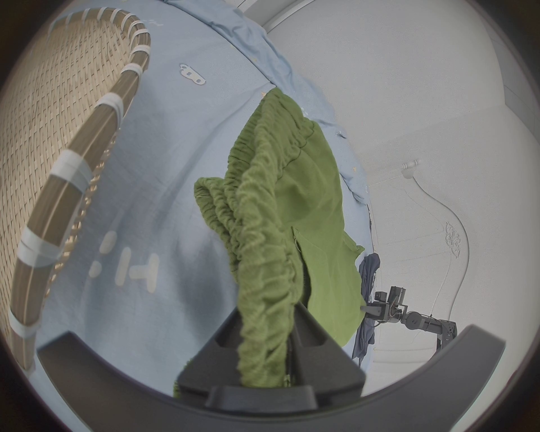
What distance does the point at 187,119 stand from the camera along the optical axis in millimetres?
130

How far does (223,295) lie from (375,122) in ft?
5.94

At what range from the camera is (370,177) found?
3.672 feet

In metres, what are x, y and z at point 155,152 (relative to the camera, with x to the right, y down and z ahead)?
(-0.100, -0.056, 0.101)

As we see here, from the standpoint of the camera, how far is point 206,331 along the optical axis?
0.10m

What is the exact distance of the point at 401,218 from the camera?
2.609ft

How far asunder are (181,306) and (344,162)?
2.248 feet

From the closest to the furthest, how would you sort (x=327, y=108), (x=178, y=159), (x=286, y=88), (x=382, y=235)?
(x=178, y=159), (x=286, y=88), (x=327, y=108), (x=382, y=235)

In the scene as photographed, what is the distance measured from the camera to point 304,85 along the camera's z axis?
396 millimetres

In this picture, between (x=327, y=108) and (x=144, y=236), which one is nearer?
(x=144, y=236)

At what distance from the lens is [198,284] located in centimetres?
10.7

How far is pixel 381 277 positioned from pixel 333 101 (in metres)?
1.51

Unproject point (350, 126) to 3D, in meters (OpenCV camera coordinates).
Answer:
(0.830, -0.927, 1.233)

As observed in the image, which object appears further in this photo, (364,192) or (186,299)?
(364,192)

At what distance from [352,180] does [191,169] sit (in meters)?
0.70

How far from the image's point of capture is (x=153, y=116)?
0.10 metres

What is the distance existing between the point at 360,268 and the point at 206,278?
0.59 metres

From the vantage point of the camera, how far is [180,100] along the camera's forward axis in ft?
0.42

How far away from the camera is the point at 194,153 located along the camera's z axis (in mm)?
131

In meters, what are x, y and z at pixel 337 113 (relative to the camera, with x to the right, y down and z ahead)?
(0.661, -0.995, 1.154)

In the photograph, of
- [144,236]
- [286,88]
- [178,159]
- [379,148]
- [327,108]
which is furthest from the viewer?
[379,148]

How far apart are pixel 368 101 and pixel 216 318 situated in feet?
5.72

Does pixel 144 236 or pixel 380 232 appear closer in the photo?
pixel 144 236
